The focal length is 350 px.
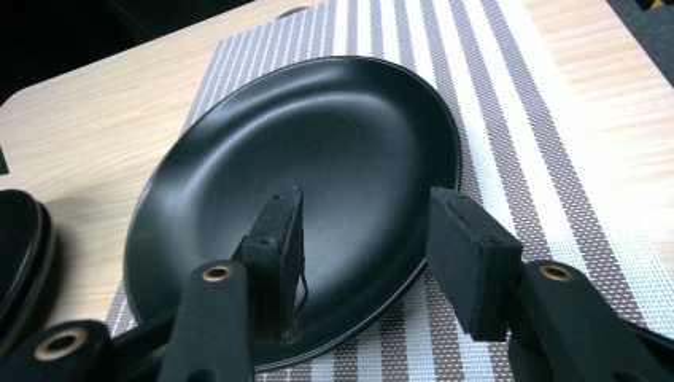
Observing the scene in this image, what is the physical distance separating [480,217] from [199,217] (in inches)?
8.05

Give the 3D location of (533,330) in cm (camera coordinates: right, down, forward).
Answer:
(3.7, 2.6, 6.5)

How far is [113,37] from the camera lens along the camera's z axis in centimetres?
142.9

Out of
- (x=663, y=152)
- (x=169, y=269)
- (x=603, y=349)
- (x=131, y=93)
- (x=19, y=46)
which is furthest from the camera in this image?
(x=19, y=46)

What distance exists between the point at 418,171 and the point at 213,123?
0.17m

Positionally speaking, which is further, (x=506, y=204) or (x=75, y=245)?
(x=75, y=245)

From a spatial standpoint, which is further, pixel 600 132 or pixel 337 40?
pixel 337 40

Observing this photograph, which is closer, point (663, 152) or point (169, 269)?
point (663, 152)

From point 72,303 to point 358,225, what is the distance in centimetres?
21.9

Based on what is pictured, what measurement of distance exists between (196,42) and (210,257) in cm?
33.0

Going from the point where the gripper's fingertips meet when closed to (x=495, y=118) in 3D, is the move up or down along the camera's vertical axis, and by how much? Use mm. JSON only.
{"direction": "up", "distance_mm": 50}

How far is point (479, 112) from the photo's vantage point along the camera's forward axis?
0.21 m

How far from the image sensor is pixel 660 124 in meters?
0.17

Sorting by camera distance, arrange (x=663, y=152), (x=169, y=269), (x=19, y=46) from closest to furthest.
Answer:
(x=663, y=152) → (x=169, y=269) → (x=19, y=46)

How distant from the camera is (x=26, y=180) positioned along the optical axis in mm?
385

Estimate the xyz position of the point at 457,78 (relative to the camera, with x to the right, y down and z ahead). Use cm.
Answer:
(8.2, -7.6, 23.6)

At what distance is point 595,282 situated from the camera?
14.2 cm

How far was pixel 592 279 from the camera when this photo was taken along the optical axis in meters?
0.14

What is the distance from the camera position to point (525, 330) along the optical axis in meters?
0.07

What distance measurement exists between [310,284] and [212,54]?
0.32 metres

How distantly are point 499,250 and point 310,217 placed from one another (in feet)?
0.49

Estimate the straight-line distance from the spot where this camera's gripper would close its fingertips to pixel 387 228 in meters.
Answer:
0.08

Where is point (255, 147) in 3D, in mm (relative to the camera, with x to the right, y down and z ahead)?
(-61, -33, 260)

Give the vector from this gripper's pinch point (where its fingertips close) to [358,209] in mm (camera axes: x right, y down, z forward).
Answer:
(4, 4, 89)

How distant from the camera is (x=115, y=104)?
1.362 ft

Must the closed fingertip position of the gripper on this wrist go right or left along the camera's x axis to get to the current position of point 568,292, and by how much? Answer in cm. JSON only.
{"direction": "right", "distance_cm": 3.4}

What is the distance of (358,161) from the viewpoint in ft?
0.72
